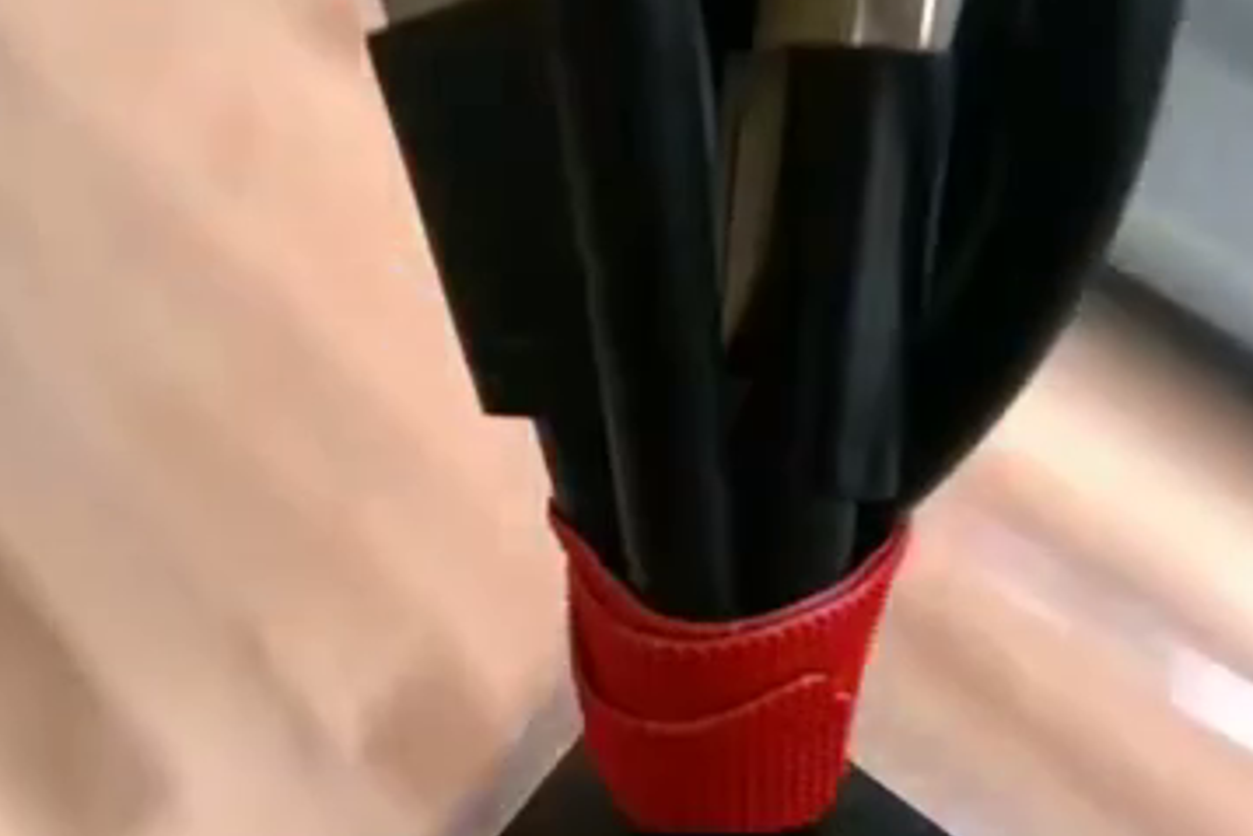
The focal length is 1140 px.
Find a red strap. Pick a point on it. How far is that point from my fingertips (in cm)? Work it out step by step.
Where the fingertips would meet: pixel (688, 757), depth ≈ 10.9 cm
Red strap: pixel (715, 694), depth ≈ 7.2 cm
Forward = object depth - fingertip depth = 7.2 - 10.9 = -3.7 cm
Right of the fingertips ≈ -0.2 cm
Down from the fingertips ≈ -1.0 cm
Total distance = √(forward² + right² + down²) = √((-3.7)² + (-0.2)² + (-1.0)²) = 3.8 cm
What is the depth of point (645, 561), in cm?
7.0
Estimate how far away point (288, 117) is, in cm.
46.1
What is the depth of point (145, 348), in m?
0.412
